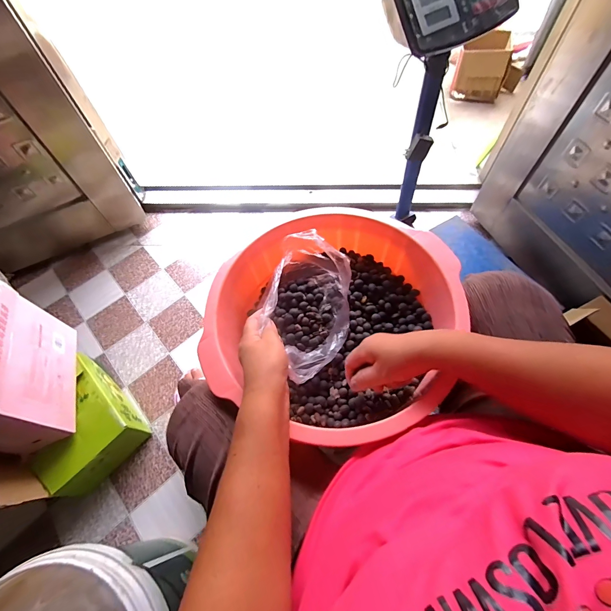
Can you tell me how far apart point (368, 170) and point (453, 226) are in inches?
14.40

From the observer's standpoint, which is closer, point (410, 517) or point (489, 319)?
point (410, 517)

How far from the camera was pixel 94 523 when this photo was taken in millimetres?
733

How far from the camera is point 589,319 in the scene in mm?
725

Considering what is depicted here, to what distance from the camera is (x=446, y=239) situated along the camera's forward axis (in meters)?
0.940

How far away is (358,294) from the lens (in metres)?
0.546

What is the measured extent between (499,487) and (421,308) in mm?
330

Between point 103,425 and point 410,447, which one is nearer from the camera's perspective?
point 410,447

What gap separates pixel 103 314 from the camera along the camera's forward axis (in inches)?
39.49

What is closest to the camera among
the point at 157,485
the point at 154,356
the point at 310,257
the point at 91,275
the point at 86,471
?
the point at 310,257

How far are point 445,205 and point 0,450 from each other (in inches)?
53.11

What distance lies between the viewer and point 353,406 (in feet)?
1.565

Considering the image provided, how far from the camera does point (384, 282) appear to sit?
1.793 ft

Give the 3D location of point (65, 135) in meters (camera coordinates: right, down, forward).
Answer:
(-0.628, -0.446, 0.849)

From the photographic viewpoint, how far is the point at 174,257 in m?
1.095

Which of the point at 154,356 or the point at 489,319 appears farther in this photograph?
the point at 154,356

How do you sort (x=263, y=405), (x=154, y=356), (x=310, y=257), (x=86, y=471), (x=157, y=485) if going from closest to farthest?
(x=263, y=405)
(x=310, y=257)
(x=86, y=471)
(x=157, y=485)
(x=154, y=356)

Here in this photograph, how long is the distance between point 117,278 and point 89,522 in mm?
681

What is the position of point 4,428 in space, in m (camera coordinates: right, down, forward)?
(-0.556, 0.226, 0.599)

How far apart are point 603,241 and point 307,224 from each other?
2.223ft

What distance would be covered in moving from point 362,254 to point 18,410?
26.92 inches

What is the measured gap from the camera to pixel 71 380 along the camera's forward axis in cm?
74.9

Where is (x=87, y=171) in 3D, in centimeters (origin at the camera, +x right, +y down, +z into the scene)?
(-63.2, -38.7, 93.9)
